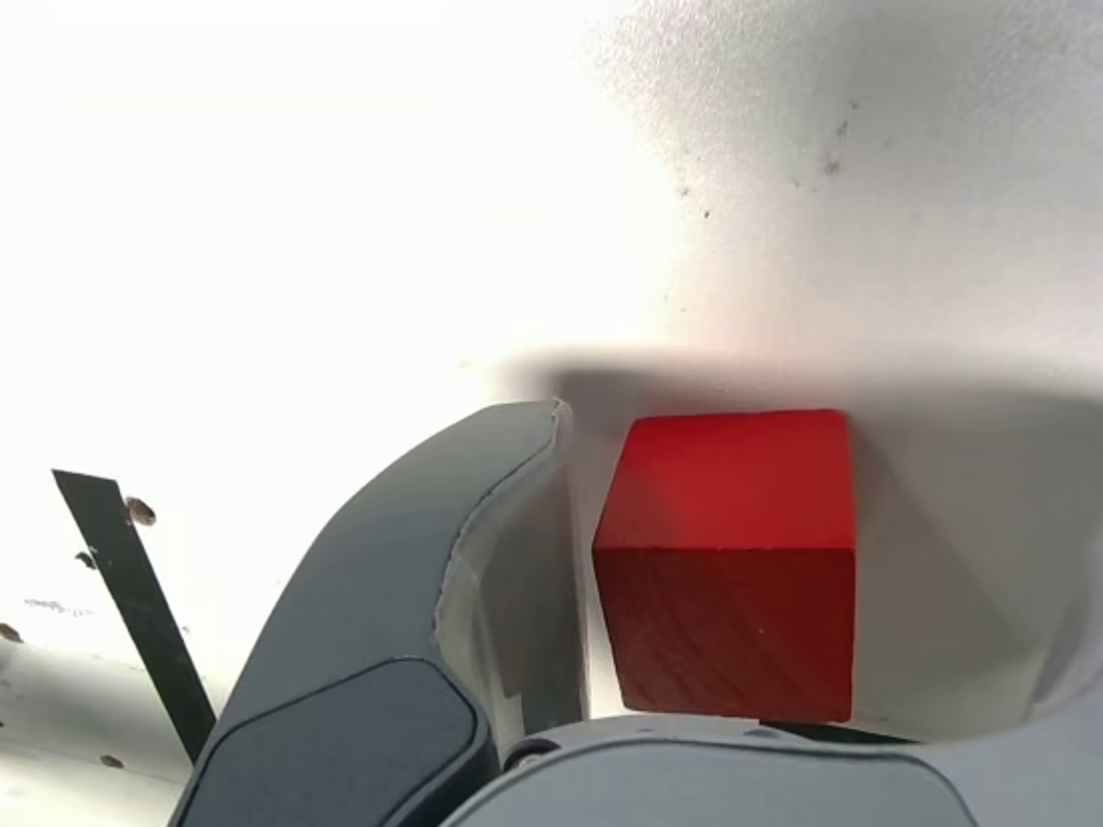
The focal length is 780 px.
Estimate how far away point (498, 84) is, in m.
0.12
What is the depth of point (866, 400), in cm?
13.9
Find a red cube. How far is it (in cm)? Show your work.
Location: (724, 540)
Edges: (596, 566), (854, 566)
Size in pixels = 854 - 596 = 258 px
True size ≈ 3.8 cm
Depth = focal length × true size / size in pixels = 780 × 3.8 / 258 = 11.5 cm
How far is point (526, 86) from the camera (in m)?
0.12
